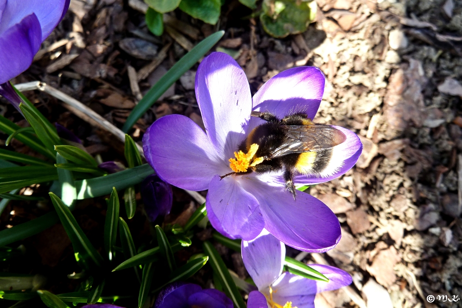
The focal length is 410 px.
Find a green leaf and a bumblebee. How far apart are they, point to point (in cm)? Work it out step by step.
Green leaf: pixel (171, 78), depth ≈ 10.7 cm
Bumblebee: pixel (288, 148), depth ≈ 8.1 cm
Gap across the image ≈ 3.3 cm
Depth gap = 10.7 - 8.1 = 2.6 cm
Total distance = sqrt(gap across the image^2 + depth gap^2) = sqrt(3.3^2 + 2.6^2) = 4.2 cm
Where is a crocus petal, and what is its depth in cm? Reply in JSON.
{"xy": [223, 101], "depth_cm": 8.8}
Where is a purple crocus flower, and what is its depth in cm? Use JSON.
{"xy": [224, 139], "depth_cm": 9.1}
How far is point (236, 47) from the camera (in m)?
0.143
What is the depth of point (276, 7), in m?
0.141
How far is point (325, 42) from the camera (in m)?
0.148
